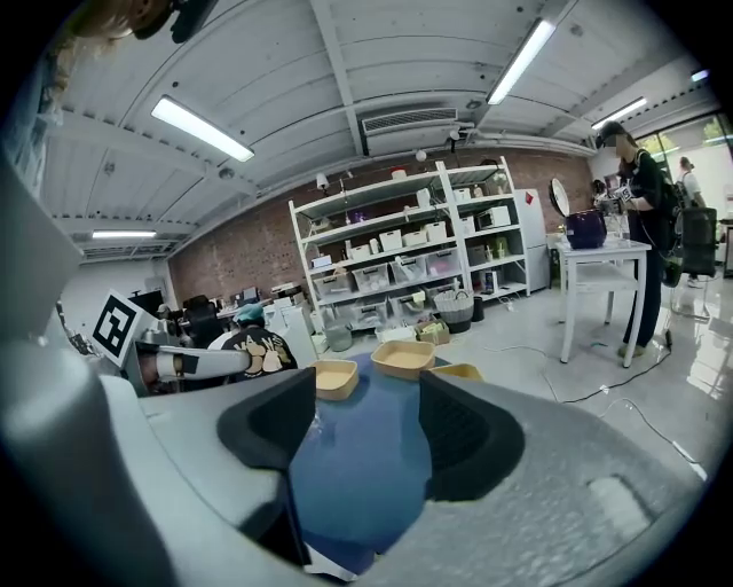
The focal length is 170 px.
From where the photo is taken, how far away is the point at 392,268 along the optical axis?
6.548 feet

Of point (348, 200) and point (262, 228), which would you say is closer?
point (348, 200)

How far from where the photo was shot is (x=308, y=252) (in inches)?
105.54

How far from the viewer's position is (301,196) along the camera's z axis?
2.623 meters

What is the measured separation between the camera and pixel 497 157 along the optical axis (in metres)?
2.152

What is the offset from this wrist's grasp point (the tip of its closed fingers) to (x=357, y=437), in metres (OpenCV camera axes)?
(-0.010, 0.225, 0.159)

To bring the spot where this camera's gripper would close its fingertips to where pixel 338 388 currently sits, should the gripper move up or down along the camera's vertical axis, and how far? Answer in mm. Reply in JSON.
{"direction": "down", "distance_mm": 174}

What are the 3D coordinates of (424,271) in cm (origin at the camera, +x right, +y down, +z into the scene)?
(64.9, -19.4, 190.5)

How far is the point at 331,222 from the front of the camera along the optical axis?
2.168 m

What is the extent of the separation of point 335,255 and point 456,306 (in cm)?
186.3

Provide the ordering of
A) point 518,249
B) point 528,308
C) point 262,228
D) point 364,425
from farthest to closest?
point 262,228, point 518,249, point 528,308, point 364,425

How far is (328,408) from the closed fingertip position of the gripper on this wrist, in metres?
0.345

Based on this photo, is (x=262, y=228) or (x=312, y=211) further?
(x=262, y=228)

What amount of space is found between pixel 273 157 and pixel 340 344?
2855mm

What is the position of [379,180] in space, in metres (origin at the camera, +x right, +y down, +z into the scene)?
(0.197, -1.663, 2.432)

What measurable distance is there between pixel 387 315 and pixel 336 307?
1.046 metres

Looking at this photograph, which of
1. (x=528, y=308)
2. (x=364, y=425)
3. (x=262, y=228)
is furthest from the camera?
(x=262, y=228)

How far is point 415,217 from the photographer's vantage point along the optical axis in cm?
212.1

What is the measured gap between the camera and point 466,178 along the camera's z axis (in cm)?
204.6

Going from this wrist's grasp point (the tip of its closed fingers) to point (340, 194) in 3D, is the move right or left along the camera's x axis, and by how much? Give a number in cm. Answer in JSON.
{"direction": "left", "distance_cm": 30.9}

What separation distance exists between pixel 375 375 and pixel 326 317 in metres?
2.324

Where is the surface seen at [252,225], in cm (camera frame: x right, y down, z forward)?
(-212.1, -116.8, 278.5)

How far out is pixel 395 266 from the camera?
197.5 centimetres

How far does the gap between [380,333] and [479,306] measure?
1.181m

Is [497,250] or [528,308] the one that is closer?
[528,308]

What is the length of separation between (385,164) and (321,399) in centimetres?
301.3

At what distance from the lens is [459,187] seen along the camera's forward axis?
7.470 ft
